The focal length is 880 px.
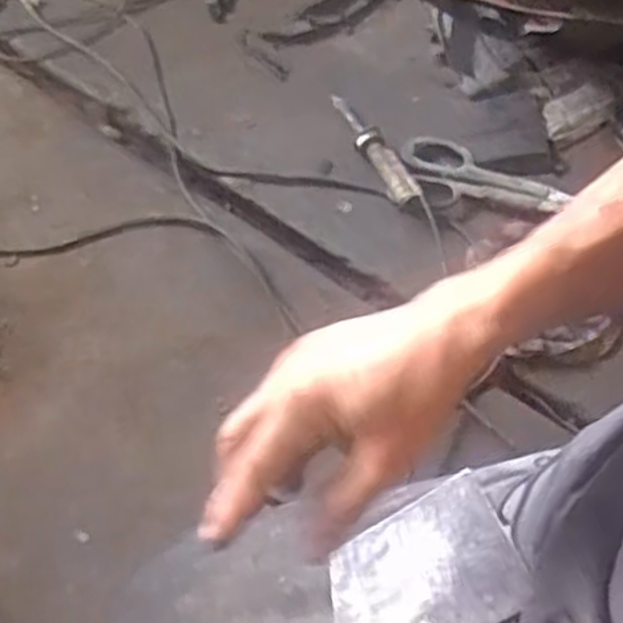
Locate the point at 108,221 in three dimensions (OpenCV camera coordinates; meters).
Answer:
(-0.212, -0.095, 0.930)

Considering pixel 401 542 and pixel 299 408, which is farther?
pixel 401 542

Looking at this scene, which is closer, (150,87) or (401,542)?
(401,542)

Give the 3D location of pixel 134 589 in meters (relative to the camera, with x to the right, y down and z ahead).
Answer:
(-0.119, 0.187, 0.620)

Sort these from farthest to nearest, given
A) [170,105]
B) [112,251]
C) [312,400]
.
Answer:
[170,105], [112,251], [312,400]

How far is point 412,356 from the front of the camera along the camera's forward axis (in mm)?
394

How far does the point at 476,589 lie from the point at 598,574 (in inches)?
2.64

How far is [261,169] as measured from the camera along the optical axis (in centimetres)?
94.5

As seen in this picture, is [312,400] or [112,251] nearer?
[312,400]

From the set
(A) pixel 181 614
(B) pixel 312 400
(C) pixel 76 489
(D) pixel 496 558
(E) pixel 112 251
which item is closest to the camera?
(B) pixel 312 400

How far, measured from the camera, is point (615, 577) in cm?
42.5

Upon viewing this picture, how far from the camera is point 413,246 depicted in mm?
868

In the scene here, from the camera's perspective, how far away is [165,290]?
874mm

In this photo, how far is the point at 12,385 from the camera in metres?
0.860

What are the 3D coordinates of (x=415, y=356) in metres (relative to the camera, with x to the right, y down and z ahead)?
(0.046, 0.020, 0.394)

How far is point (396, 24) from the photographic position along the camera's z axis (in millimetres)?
1010

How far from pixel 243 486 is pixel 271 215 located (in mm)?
541

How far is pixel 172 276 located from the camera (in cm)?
88.0

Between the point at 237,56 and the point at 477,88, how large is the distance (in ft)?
0.942

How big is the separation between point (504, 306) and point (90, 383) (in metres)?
0.534

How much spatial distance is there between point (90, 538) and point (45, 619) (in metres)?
0.069

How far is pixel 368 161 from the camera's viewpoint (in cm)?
91.0

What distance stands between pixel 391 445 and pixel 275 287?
49.7 cm
